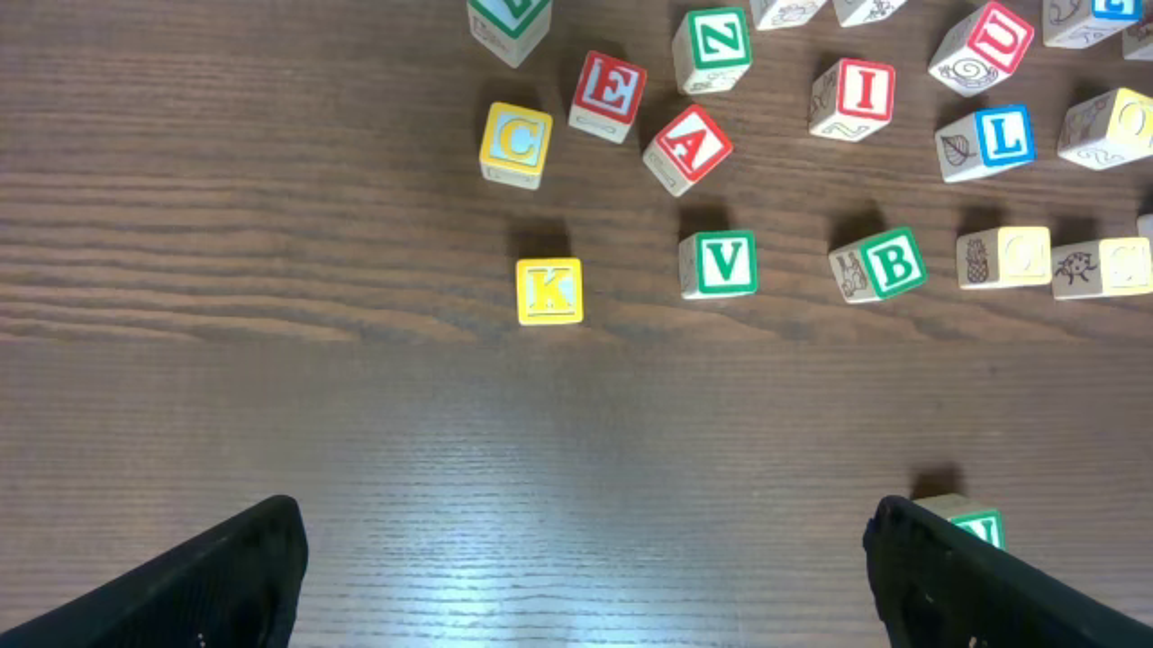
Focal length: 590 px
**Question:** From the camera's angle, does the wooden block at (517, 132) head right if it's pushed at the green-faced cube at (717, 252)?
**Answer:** yes

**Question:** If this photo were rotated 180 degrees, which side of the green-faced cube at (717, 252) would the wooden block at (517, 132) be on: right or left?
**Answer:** right

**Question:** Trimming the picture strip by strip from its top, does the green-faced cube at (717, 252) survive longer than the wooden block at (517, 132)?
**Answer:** yes

